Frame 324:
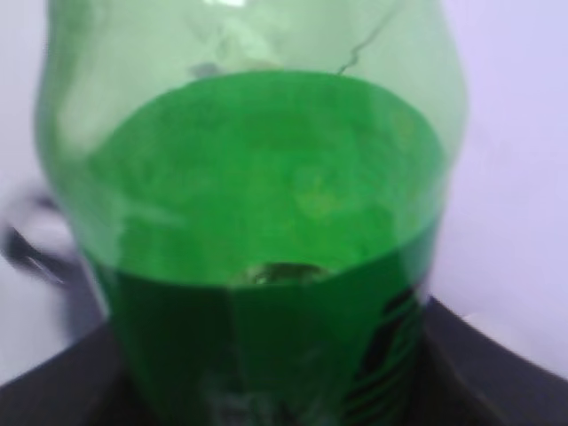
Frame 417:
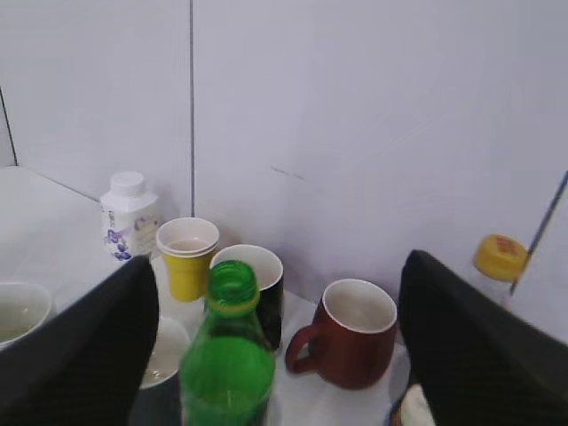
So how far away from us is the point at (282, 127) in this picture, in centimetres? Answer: That's 48.5 cm.
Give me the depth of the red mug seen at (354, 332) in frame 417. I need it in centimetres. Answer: It's 40.1 cm away.
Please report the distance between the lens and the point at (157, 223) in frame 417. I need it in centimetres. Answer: I'd say 56.7 cm.
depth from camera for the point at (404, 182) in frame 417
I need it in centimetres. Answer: About 43.5 cm from the camera.
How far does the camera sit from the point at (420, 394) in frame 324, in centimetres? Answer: Looks like 7.3 cm.
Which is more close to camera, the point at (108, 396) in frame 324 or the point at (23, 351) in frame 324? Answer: That's the point at (108, 396) in frame 324.
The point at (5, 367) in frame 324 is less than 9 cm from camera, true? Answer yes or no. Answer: No
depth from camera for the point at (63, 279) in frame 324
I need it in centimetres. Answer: Roughly 21.1 cm from the viewpoint.
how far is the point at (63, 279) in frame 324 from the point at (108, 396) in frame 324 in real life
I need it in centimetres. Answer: approx 17.1 cm
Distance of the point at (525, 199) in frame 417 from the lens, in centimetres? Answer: Maybe 38.7 cm.
